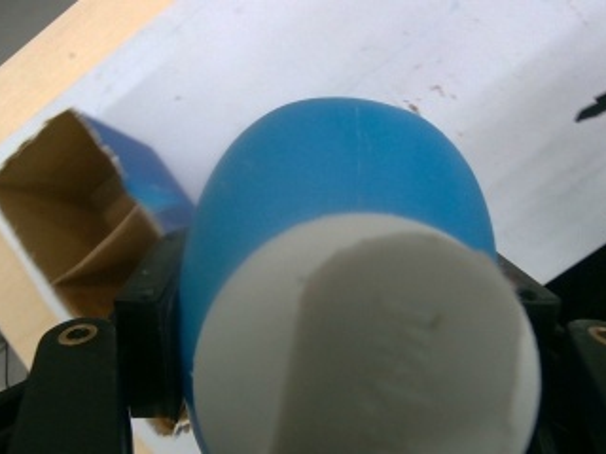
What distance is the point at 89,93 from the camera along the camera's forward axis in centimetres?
47.2

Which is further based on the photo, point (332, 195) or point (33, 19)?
point (33, 19)

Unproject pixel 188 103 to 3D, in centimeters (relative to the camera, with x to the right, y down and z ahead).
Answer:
(-13.3, -14.4, 46.8)

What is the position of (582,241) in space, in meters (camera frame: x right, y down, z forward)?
(0.303, 0.015, 0.466)

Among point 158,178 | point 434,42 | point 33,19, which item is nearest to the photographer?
point 158,178

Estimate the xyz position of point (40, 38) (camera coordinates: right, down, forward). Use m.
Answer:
(-0.321, -0.231, 0.478)

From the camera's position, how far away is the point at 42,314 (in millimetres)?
496

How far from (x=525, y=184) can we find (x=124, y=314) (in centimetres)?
48.2

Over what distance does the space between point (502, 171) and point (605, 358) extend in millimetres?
439

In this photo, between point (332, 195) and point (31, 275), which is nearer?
point (332, 195)

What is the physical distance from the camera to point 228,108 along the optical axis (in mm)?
467

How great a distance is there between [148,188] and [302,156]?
0.313 meters

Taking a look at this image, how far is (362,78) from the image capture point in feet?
1.517

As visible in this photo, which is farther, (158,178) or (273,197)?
(158,178)

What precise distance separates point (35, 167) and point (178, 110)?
0.175 meters

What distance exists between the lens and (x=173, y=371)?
0.077 meters

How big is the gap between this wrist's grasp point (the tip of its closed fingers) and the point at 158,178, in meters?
0.330

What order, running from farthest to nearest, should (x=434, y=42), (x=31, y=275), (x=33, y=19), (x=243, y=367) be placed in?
1. (x=33, y=19)
2. (x=31, y=275)
3. (x=434, y=42)
4. (x=243, y=367)

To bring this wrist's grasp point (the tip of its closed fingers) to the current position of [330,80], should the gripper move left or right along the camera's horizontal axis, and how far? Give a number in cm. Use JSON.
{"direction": "right", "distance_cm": 2.8}

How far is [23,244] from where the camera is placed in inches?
12.22

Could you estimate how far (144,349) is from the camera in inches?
2.90

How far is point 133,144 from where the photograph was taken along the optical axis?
401 millimetres

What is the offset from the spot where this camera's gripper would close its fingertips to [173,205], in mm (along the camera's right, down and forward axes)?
(-128, -29, 277)

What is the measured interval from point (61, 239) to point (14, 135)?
0.220m

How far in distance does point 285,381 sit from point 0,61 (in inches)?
59.68

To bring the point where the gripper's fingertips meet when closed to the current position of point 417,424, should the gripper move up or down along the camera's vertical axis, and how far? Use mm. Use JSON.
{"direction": "down", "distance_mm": 18}

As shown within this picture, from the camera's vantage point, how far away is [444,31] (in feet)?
1.506
